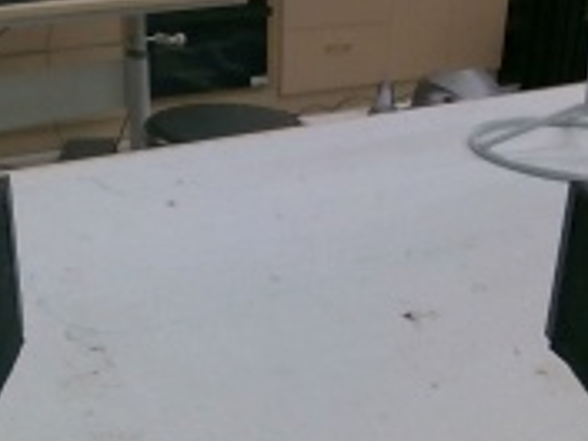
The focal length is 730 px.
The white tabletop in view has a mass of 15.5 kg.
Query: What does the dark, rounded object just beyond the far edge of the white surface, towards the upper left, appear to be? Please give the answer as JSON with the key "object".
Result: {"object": "stool seat"}
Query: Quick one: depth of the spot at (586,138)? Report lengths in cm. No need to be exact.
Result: 52 centimetres
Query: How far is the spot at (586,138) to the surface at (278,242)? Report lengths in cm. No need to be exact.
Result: 28 centimetres
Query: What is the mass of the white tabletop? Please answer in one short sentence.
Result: The white tabletop has a mass of 15.5 kg.
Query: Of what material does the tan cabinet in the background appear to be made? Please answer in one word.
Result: Wood
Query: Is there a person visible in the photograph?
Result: No, there is no person visible in the photograph.
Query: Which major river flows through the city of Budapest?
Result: The Danube
